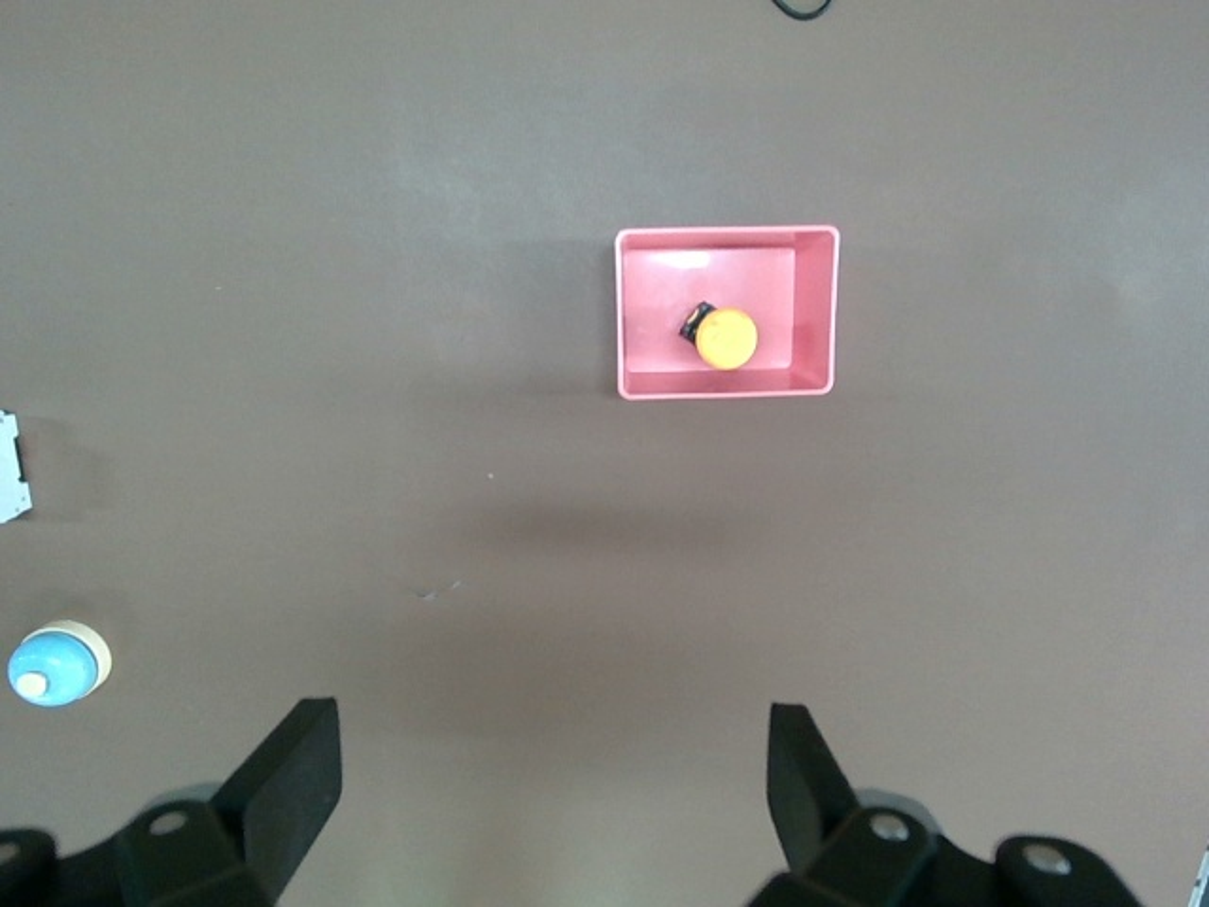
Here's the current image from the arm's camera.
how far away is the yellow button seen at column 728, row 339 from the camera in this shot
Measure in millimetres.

466 mm

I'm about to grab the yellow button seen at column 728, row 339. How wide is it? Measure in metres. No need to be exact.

0.04 m

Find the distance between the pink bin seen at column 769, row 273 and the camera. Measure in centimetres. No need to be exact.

54 cm

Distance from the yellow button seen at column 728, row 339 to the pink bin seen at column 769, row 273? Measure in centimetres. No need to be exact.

10 cm

